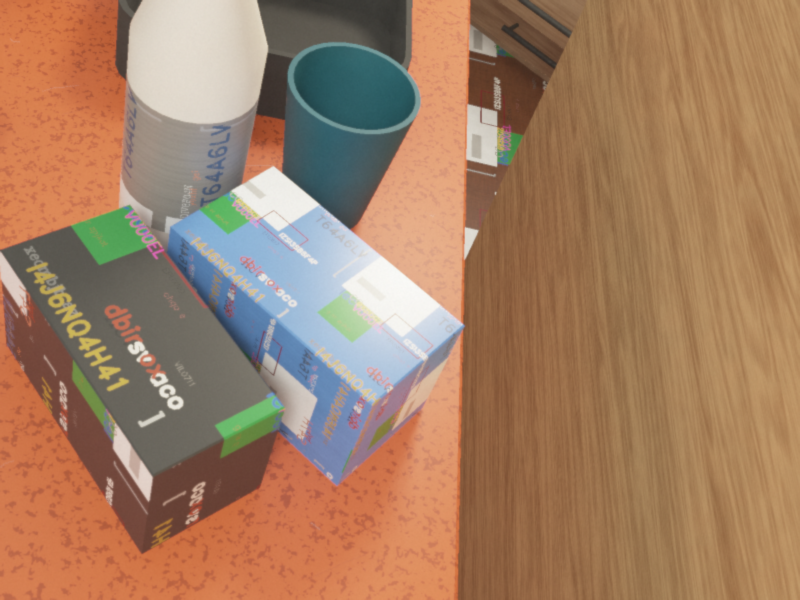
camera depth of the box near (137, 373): 40.3 centimetres
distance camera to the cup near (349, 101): 56.8 centimetres
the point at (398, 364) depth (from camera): 43.7 centimetres
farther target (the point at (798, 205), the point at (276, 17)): the point at (276, 17)
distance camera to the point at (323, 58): 54.3 centimetres
